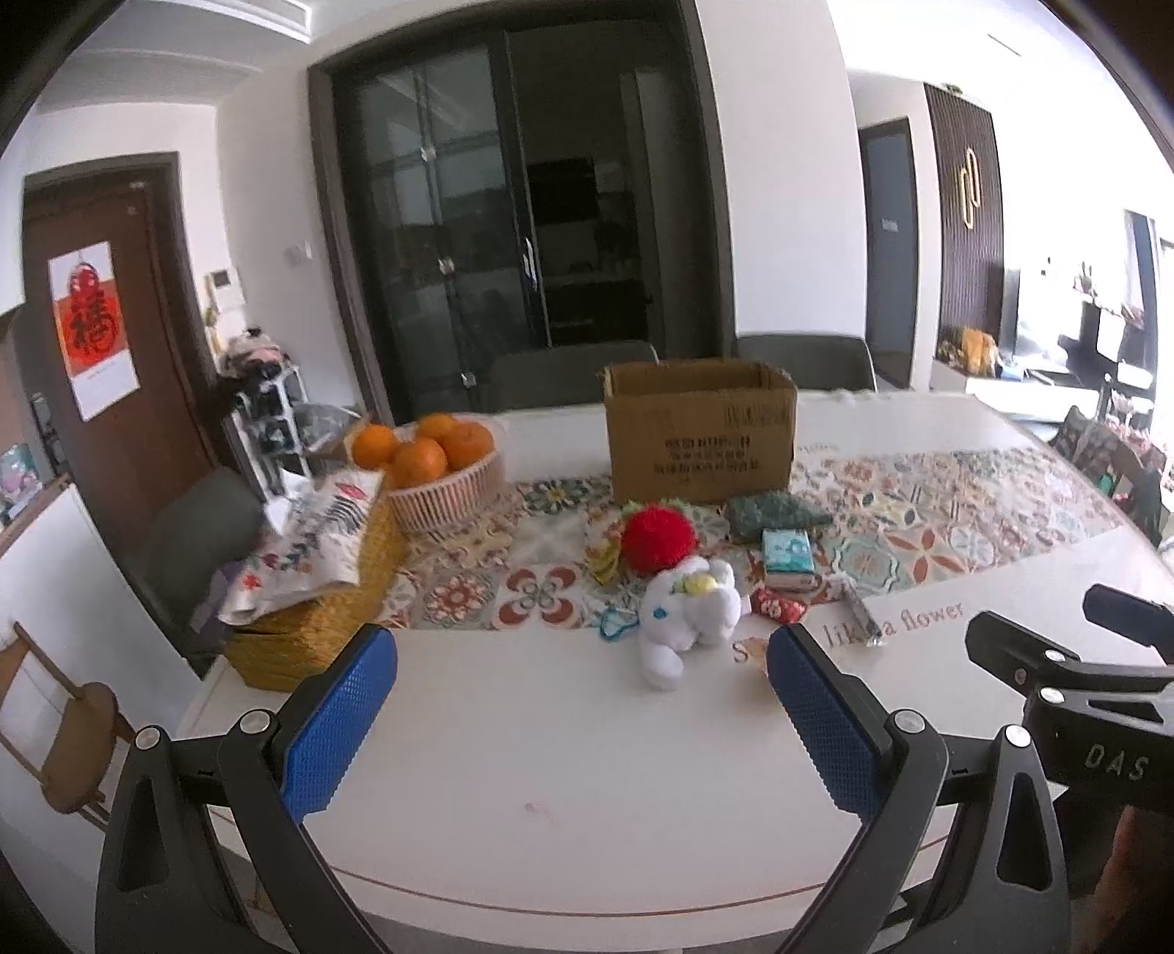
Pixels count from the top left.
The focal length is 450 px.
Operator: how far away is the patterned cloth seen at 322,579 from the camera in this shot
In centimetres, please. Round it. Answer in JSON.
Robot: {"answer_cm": 32}
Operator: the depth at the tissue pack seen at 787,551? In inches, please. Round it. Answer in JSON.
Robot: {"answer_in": 17}
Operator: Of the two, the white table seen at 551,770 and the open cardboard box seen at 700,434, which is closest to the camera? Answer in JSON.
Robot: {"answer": "white table"}
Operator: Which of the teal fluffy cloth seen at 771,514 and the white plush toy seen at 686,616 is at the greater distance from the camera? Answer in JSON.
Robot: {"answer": "teal fluffy cloth"}
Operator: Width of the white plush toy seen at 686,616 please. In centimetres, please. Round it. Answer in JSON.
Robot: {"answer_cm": 10}
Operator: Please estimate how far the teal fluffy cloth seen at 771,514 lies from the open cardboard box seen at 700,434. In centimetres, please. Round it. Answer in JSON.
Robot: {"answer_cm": 13}
